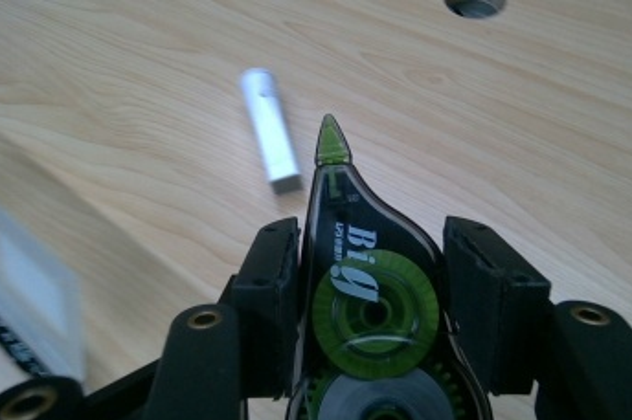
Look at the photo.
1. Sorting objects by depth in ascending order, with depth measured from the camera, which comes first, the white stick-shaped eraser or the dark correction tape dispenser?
the dark correction tape dispenser
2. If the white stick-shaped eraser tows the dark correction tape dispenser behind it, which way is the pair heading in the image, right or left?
left
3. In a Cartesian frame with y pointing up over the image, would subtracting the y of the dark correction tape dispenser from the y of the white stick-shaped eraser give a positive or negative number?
positive
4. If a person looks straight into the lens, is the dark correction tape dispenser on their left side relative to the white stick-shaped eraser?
yes
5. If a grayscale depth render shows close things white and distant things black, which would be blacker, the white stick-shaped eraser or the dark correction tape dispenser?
the white stick-shaped eraser
